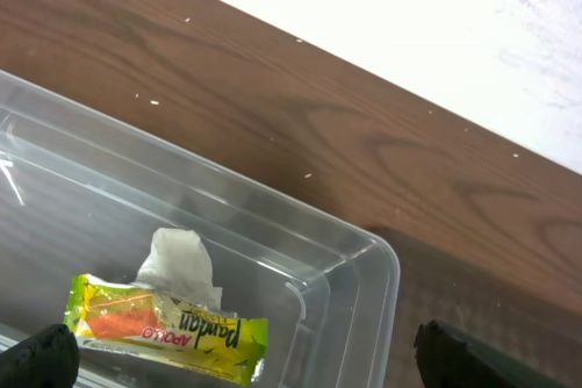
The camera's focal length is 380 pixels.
1. Guess how far the wrapper @ (x=123, y=318) is from the lens. Reply in plain English.
The wrapper @ (x=123, y=318) is at a depth of 245 millimeters.
2. Does aligning the hand with the wrapper @ (x=123, y=318) involve moving right? (Y/N)
N
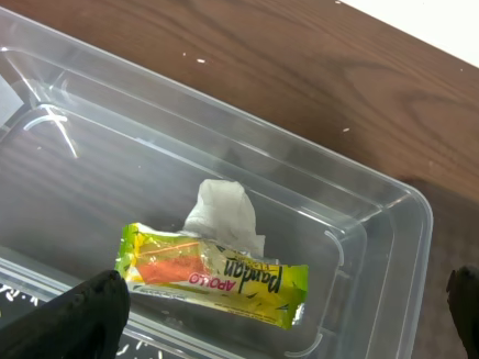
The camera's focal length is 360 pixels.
3. Guess how far the tissue @ (x=221, y=220) is from the lens. Reply in plain English.
The tissue @ (x=221, y=220) is at a depth of 267 millimeters.
4. Does aligning the hand with the tissue @ (x=221, y=220) involve moving right? (Y/N)
N
